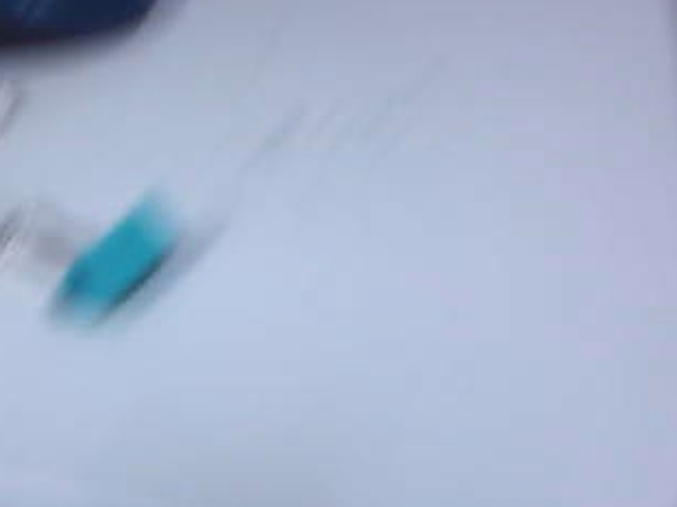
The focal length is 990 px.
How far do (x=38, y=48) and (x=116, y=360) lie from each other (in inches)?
5.32

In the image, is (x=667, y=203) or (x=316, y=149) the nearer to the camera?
(x=667, y=203)

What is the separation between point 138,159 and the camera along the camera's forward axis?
0.835 ft

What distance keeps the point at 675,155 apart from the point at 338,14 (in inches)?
4.40

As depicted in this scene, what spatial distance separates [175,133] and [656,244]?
12.4 centimetres

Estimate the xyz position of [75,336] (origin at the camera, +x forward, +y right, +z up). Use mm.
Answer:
(208, -57, -18)

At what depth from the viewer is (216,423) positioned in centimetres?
18.6

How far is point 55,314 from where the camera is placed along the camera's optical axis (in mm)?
215

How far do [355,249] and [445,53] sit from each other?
3.10 inches

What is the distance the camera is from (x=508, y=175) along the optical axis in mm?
230

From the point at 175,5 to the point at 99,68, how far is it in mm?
38

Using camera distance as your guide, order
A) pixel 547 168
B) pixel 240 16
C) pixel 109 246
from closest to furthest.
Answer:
pixel 109 246
pixel 547 168
pixel 240 16

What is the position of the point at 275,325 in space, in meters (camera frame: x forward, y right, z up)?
(0.204, -0.013, -0.015)

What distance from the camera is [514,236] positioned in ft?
0.704

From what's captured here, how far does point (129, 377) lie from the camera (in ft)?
0.649

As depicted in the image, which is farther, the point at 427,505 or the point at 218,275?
the point at 218,275

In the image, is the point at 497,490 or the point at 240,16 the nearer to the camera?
the point at 497,490

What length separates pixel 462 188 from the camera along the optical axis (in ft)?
0.751

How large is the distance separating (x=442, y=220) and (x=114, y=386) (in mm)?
80

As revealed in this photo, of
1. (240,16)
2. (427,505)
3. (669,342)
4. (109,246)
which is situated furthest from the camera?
(240,16)

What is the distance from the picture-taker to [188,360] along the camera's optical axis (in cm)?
19.9

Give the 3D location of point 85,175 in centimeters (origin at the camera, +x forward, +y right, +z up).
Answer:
(25.3, -6.5, 2.0)

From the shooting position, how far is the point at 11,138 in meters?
0.271
